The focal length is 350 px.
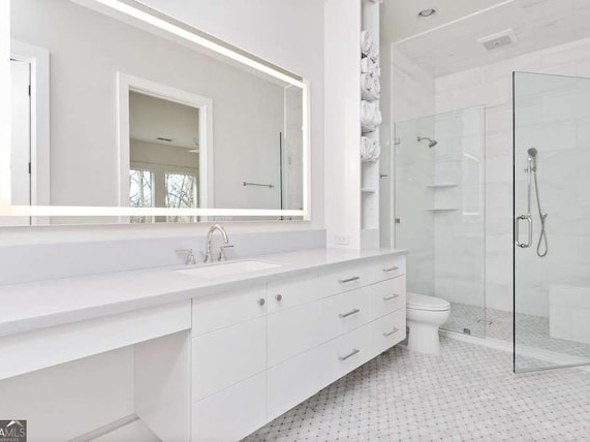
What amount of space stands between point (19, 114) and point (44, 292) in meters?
0.67

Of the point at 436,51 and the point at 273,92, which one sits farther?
the point at 436,51

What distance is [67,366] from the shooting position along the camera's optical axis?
134cm

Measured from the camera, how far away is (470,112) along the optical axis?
3.17 m

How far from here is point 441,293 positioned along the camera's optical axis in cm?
323

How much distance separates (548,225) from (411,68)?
6.64ft

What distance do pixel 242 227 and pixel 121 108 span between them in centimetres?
88

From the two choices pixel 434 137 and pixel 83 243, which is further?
pixel 434 137

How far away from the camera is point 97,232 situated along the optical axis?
1.44 metres

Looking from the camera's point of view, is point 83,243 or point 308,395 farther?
point 308,395

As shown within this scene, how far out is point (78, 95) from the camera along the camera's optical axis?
1386 millimetres

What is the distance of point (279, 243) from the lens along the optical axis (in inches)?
88.0

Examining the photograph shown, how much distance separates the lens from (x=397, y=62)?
11.0 feet

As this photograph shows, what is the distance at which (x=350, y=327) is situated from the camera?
189 centimetres

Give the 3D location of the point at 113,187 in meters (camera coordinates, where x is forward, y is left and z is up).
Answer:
(1.50, 0.79, 0.15)

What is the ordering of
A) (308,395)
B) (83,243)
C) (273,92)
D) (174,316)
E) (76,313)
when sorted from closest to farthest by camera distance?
(76,313), (174,316), (83,243), (308,395), (273,92)

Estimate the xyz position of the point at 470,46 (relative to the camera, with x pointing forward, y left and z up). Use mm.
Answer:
(3254, -1639, 1624)

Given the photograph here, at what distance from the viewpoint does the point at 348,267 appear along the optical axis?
1887 mm

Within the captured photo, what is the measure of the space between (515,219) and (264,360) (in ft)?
6.54

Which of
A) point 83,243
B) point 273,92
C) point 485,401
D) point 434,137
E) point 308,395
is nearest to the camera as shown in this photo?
point 83,243

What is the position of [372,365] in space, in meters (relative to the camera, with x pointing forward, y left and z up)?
(2.37, -0.53, -0.98)

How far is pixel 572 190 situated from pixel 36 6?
3.12 metres

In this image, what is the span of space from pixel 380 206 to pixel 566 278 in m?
1.44
